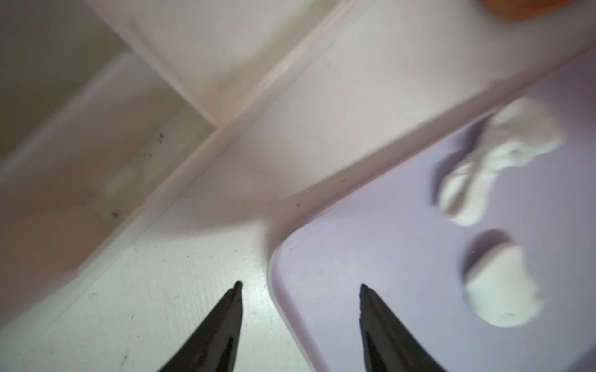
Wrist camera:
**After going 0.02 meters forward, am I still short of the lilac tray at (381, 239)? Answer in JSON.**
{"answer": true}

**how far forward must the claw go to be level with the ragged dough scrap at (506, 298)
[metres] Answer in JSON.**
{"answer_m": 0.052}

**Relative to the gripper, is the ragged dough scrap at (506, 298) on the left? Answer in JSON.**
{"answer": false}

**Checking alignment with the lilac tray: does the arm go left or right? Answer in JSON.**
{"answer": "right"}

